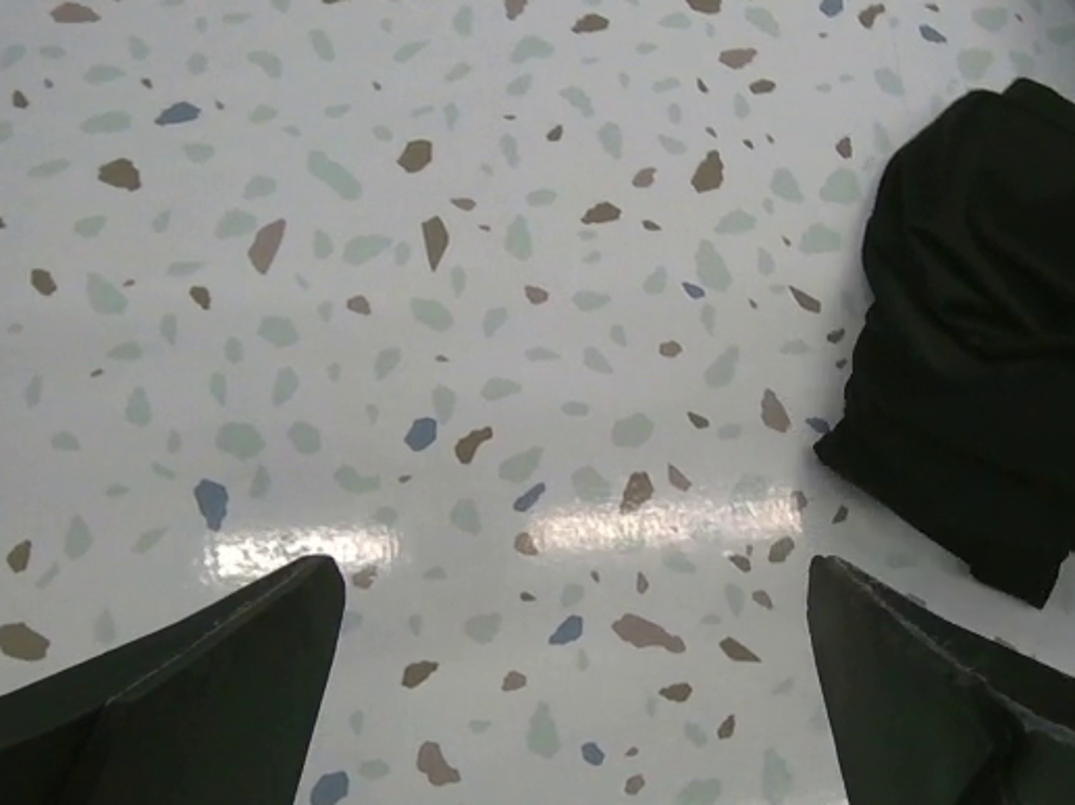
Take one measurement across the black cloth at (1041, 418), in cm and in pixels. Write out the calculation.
Real span ≈ 24.6 cm
Opposite edges: (1041, 86), (1041, 604)
Span in the image = 604 - 86 = 518 px
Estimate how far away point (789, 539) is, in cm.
35.5
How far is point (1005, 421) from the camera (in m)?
0.321
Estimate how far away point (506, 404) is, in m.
0.356
